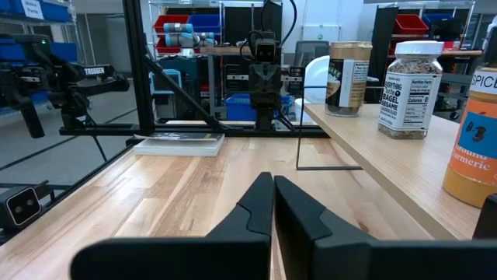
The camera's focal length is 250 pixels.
Give your best guess for how wide the tan-lidded jar at (349,53) is.

Best guess: 56 mm.

How far is the white-lidded jar at (413,78) away from the tan-lidded jar at (349,53)?

roughly 118 mm

Give an estimate of the overall length of the white-lidded jar at (413,78).

My estimate is 105 mm.

What is the length of the tan-lidded jar at (349,53) at its widest or tallest, whichever is longer?

About 110 mm.

Checking: how far is the tan-lidded jar at (349,53) from my camera right now?

It's roughly 364 mm from the lens.

